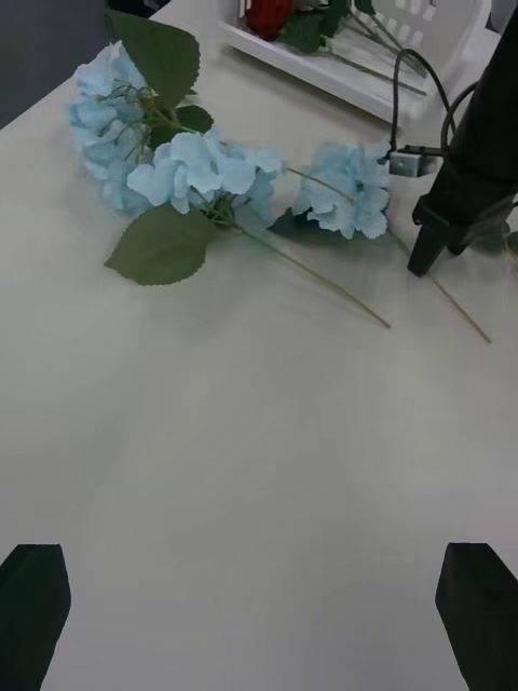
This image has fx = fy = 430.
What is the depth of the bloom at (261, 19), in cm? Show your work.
True size: about 6.1 cm
Edges: (246, 19), (286, 19)
Apparent size = 286 - 246 = 40 px
Depth = focal length * true size / apparent size = 430 * 6.1 / 40 = 65.6 cm
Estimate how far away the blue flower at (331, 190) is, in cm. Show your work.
True size: about 9.6 cm
Edges: (299, 190), (386, 190)
Apparent size = 386 - 299 = 87 px
Depth = focal length * true size / apparent size = 430 * 9.6 / 87 = 47.4 cm
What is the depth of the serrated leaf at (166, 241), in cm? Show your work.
True size: about 7.7 cm
Edges: (141, 284), (183, 215)
Apparent size = sqrt((183 - 141)^2 + (284 - 215)^2) = 81 px
Depth = focal length * true size / apparent size = 430 * 7.7 / 81 = 40.9 cm
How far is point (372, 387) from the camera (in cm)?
40.8
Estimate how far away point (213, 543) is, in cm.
31.6
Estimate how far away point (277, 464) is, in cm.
35.4
